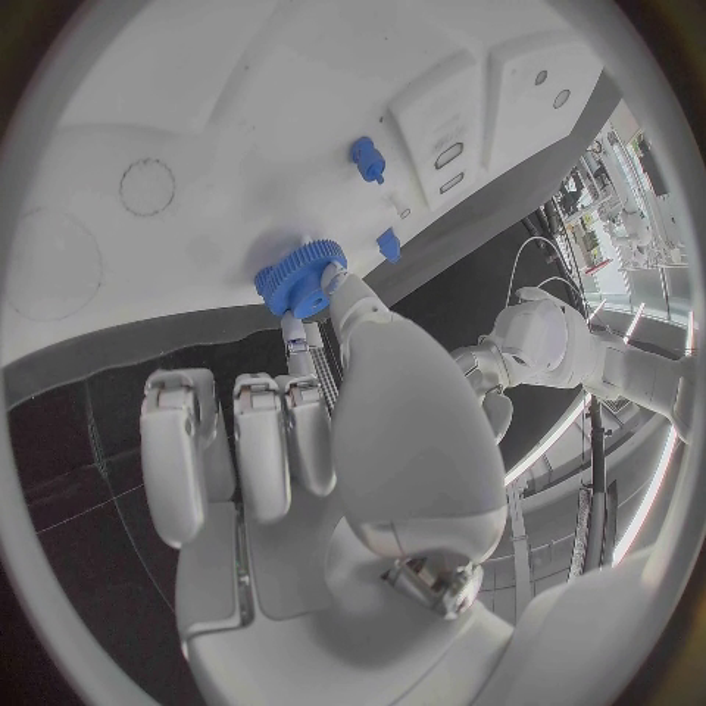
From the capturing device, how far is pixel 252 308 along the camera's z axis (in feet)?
0.596

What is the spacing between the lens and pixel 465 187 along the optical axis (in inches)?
5.98

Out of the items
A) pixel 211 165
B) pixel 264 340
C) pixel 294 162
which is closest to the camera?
pixel 211 165

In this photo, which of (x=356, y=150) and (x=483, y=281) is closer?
(x=356, y=150)

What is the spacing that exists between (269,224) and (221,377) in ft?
1.887

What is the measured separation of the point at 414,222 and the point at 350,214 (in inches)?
3.95

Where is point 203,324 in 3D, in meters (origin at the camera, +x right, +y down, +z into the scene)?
(-0.128, -0.021, 0.151)

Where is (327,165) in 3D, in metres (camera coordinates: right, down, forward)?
(-0.010, -0.082, 0.090)

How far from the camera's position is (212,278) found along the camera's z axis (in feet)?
0.375

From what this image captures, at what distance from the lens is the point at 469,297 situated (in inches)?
31.49

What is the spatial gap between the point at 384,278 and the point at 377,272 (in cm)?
4.9

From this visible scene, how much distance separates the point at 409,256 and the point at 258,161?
27.5cm

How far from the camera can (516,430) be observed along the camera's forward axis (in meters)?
0.834

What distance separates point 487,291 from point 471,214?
69.8 cm

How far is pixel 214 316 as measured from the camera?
153 millimetres

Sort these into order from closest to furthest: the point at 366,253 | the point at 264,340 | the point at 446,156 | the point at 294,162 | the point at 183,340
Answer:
1. the point at 294,162
2. the point at 446,156
3. the point at 183,340
4. the point at 366,253
5. the point at 264,340

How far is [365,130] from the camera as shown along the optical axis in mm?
78

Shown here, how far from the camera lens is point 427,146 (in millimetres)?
94

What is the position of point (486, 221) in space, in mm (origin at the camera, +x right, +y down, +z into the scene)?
(274, -207, 300)

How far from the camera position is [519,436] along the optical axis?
83.2 cm

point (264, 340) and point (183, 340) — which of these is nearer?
point (183, 340)

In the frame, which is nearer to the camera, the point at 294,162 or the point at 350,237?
the point at 294,162

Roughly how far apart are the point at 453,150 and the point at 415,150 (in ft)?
0.126
